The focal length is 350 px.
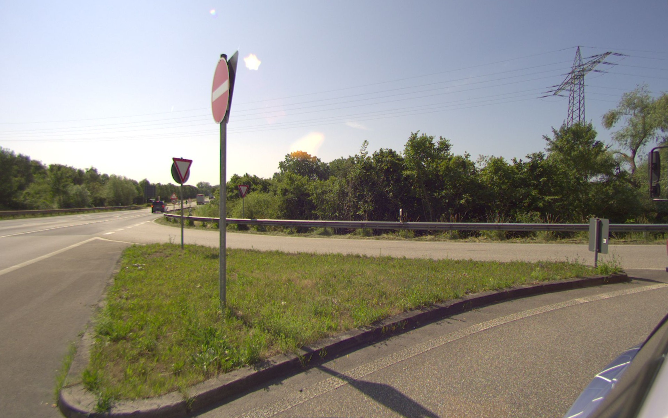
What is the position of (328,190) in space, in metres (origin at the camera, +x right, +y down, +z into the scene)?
(-0.08, -1.02, 24.41)

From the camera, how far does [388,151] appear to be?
74.7 feet

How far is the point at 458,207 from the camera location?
74.3 feet

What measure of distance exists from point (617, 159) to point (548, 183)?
6.11 metres

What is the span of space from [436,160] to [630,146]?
20.6m

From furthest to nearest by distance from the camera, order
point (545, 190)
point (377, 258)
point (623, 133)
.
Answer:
point (623, 133), point (545, 190), point (377, 258)

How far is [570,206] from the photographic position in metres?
26.5

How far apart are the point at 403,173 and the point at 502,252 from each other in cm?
1165

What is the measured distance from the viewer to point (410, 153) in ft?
70.5

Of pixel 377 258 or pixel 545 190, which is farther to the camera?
pixel 545 190

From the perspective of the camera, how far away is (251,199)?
37171 mm

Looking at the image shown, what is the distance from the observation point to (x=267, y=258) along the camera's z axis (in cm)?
890

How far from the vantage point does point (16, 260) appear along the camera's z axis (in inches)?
357

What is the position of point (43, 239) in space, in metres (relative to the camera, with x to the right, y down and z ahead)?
(-12.16, 1.39, 14.69)

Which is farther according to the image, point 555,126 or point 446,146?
point 555,126

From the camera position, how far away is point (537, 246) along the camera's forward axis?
12849 mm

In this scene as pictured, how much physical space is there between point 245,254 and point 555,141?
26644 millimetres

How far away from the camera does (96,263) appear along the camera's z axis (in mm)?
8562

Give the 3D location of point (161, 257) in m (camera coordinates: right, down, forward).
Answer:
(-4.35, 1.30, 8.92)

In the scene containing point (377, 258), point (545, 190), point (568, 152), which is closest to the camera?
point (377, 258)

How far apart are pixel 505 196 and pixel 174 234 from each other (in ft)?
63.7

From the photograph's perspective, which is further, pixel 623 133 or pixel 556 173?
pixel 623 133

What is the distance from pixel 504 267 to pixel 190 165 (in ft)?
30.2
